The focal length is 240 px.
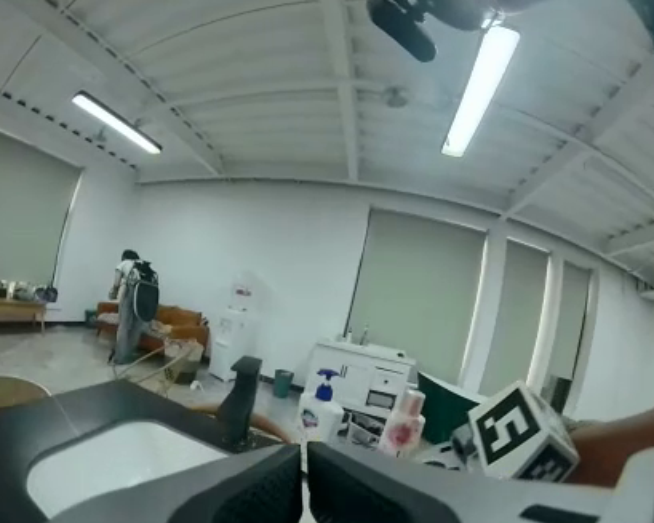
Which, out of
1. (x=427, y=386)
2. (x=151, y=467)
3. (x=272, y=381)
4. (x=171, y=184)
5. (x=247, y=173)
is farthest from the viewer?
(x=171, y=184)

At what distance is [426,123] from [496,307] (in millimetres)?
2132

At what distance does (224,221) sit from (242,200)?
37.3cm

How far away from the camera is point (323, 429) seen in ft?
1.14

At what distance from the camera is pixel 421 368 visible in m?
2.64

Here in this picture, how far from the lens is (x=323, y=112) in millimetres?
2159

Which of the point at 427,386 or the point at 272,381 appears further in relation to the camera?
the point at 272,381

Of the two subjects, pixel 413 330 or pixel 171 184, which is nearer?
pixel 413 330

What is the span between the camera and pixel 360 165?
9.533 feet

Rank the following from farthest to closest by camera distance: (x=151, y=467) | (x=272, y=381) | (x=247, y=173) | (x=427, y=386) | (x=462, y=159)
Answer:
(x=247, y=173)
(x=272, y=381)
(x=462, y=159)
(x=427, y=386)
(x=151, y=467)

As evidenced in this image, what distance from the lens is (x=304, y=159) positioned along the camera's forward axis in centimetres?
294.3

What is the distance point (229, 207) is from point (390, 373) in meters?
2.91

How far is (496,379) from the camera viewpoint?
8.118 feet

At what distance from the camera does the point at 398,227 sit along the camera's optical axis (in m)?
3.02

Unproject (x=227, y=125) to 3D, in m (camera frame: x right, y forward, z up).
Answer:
(-1.024, 2.454, 1.532)

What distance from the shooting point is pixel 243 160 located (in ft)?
10.27

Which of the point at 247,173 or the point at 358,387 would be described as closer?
the point at 358,387

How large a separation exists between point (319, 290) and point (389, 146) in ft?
5.73

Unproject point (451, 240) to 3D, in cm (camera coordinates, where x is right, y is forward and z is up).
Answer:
(153.7, 292.7, 30.0)

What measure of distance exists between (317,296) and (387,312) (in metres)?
0.86

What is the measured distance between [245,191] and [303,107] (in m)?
1.50

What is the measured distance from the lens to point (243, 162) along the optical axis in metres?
3.13

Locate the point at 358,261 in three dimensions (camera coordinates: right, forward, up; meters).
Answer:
(0.381, 2.917, 0.005)
